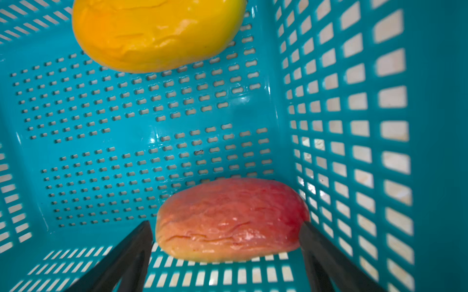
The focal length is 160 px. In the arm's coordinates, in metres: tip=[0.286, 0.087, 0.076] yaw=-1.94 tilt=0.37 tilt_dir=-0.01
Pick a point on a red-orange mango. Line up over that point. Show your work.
Red-orange mango: at (230, 217)
Spot straight below the gripper: (231, 222)
Error right in the picture ~ -0.001 m
Error up in the picture ~ 0.002 m
Picture right, in the arm's axes = (cos(yaw), sin(yaw)) = (cos(-1.94), sin(-1.94)) = (-0.361, -0.933)
Picture up, in the arm's axes = (-sin(yaw), cos(yaw)) = (0.933, -0.361)
Move = error right * picture right + error up * picture up = -0.001 * (-0.361, -0.933) + 0.002 * (0.933, -0.361) = (0.002, 0.000) m
Target = tip + move = (0.286, 0.087) + (0.002, 0.000) = (0.288, 0.087) m
Distance to move = sqrt(0.002**2 + 0.000**2) = 0.002 m
Lined up already (within 0.02 m)? 0.002 < 0.02, so yes
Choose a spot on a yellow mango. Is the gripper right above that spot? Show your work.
Yellow mango: at (156, 33)
Spot straight below the gripper: (231, 222)
Error right in the picture ~ -0.044 m
Error up in the picture ~ 0.108 m
Picture right, in the arm's axes = (cos(yaw), sin(yaw)) = (cos(-1.94), sin(-1.94)) = (-0.361, -0.933)
Picture up, in the arm's axes = (-sin(yaw), cos(yaw)) = (0.933, -0.361)
Move = error right * picture right + error up * picture up = -0.044 * (-0.361, -0.933) + 0.108 * (0.933, -0.361) = (0.117, 0.002) m
Target = tip + move = (0.286, 0.087) + (0.117, 0.002) = (0.403, 0.089) m
Distance to move = sqrt(0.117**2 + 0.002**2) = 0.117 m
Lined up (within 0.02 m)? 0.117 >= 0.02, so no
